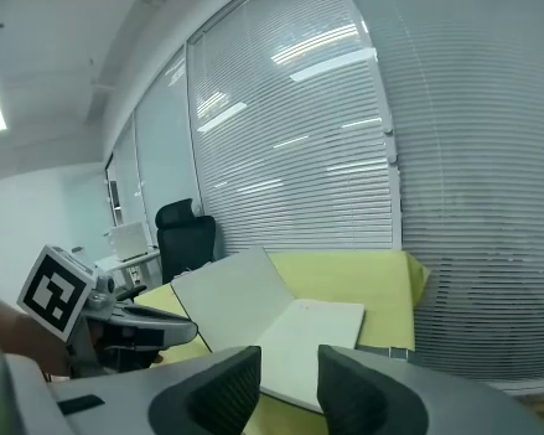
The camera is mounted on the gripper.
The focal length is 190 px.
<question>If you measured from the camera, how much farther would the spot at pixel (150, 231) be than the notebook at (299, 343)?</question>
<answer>159.4 centimeters.</answer>
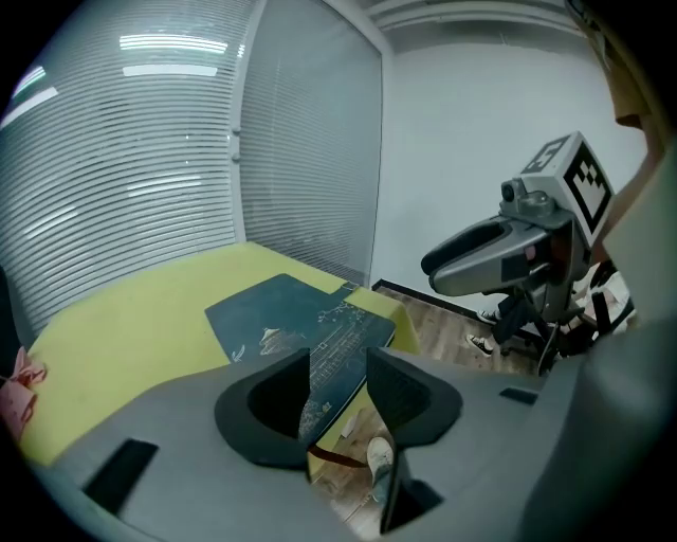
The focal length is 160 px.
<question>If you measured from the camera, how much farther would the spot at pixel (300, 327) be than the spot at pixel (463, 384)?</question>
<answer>11.6 centimeters.</answer>
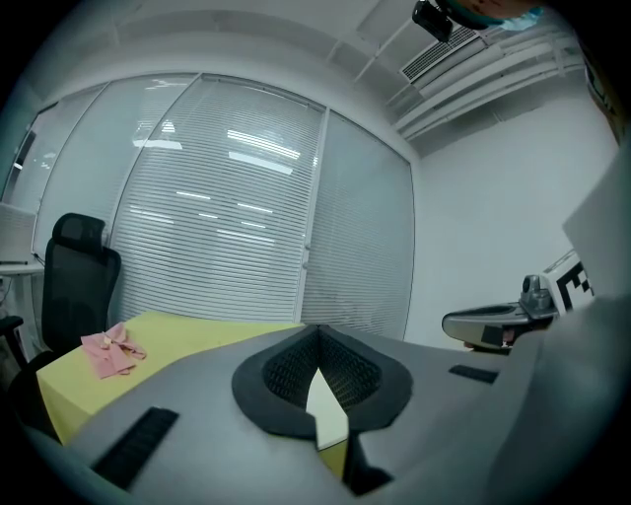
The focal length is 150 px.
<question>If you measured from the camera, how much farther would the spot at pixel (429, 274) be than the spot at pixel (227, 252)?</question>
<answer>54.0 centimeters.</answer>
